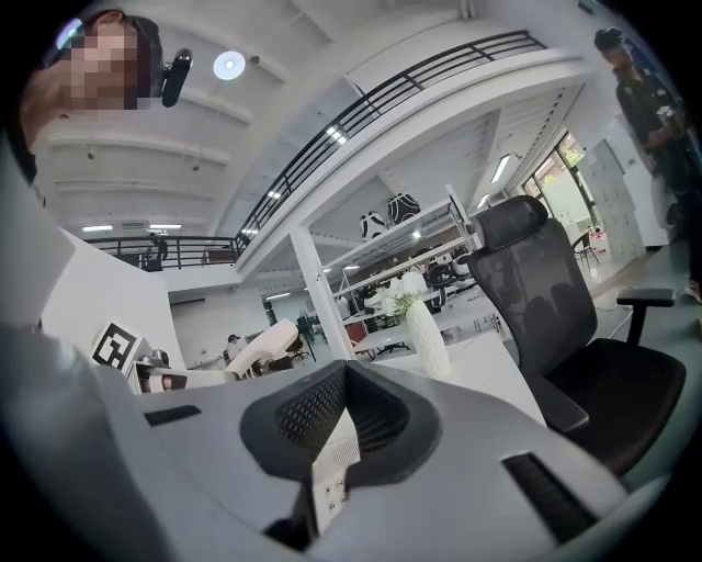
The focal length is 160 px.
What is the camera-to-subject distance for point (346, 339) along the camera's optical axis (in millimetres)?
2307

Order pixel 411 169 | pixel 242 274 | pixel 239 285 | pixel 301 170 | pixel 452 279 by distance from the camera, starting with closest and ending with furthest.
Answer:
1. pixel 452 279
2. pixel 411 169
3. pixel 301 170
4. pixel 242 274
5. pixel 239 285

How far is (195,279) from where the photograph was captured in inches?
117.33

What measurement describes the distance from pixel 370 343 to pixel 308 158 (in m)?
3.169

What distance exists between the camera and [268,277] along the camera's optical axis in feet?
14.382

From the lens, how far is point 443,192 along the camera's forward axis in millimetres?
3270

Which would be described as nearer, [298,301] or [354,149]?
[354,149]

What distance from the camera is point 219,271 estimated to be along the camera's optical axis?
11.276ft

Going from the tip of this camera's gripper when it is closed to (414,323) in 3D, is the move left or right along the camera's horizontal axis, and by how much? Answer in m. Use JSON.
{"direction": "right", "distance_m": 0.160}

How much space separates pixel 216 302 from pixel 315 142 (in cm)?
476.9

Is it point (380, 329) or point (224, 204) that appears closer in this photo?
point (380, 329)

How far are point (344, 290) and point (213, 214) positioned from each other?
6.361m

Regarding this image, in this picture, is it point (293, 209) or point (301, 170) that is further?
point (301, 170)

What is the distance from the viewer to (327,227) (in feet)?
11.256

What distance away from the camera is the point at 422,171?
7.822ft

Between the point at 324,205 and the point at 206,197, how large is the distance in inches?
230.78

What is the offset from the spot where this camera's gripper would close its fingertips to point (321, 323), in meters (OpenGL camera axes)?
(-0.406, -0.599, -2.263)

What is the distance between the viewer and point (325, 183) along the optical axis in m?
2.026

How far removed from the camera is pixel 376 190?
2662 millimetres

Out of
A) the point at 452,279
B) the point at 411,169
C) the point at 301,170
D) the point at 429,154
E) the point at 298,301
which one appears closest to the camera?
the point at 452,279

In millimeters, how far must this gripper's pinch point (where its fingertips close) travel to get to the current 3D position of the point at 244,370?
157

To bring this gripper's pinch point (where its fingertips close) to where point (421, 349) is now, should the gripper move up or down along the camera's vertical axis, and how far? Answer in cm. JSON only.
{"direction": "down", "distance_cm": 11.9}

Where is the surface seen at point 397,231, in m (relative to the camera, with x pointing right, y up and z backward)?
(0.545, 0.549, -1.819)

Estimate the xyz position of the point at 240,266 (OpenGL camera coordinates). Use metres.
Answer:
(-2.593, 0.302, -3.516)

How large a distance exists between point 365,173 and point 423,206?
2549 millimetres

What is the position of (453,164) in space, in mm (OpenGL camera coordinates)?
(1840, 2042, -2313)

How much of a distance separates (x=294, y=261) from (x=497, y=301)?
4581mm
